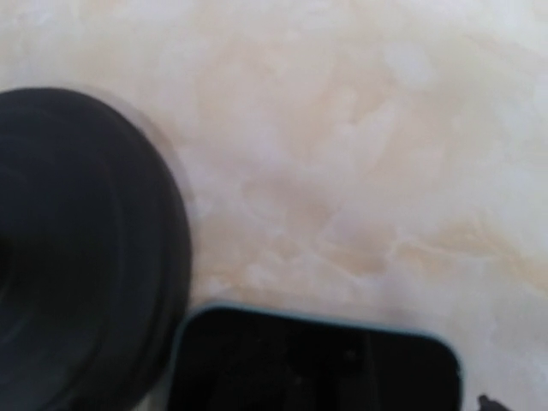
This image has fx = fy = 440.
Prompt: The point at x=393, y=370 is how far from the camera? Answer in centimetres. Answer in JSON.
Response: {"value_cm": 10.0}

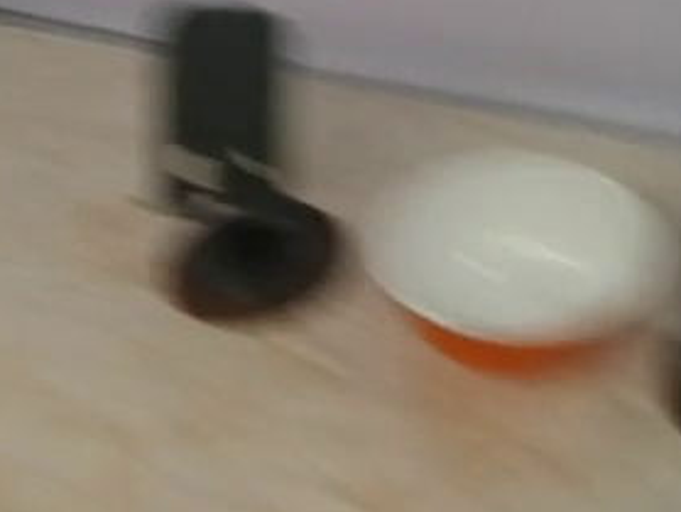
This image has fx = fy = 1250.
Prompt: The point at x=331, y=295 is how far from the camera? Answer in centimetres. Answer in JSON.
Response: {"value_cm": 60.2}

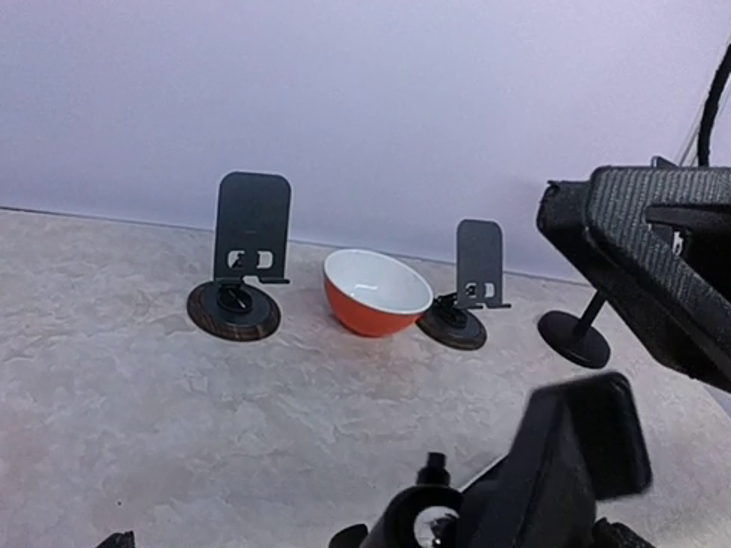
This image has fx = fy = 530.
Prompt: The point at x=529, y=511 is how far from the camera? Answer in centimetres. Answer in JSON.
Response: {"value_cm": 8.0}

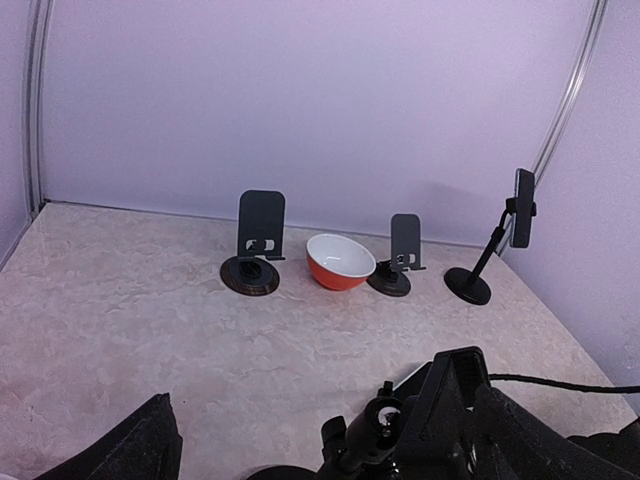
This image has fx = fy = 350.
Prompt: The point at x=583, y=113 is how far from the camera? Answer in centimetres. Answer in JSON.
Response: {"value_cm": 72.5}

